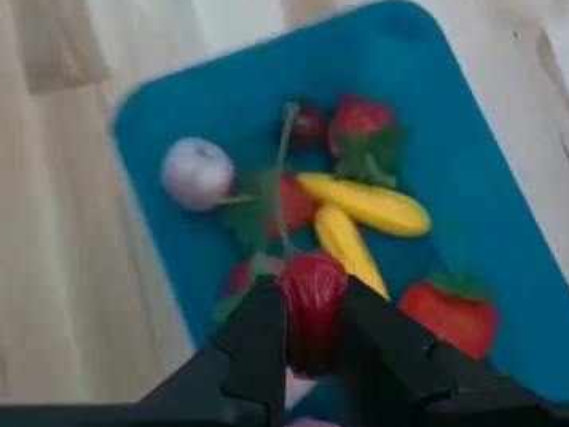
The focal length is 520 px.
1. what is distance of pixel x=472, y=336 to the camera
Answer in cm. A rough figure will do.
around 21 cm
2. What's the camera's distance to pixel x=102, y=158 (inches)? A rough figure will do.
around 9 in
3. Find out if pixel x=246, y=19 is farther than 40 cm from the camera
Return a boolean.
false
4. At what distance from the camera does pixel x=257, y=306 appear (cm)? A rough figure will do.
around 9 cm
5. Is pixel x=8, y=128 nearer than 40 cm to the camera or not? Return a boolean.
true
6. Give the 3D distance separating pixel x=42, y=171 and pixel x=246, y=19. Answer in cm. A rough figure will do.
around 12 cm
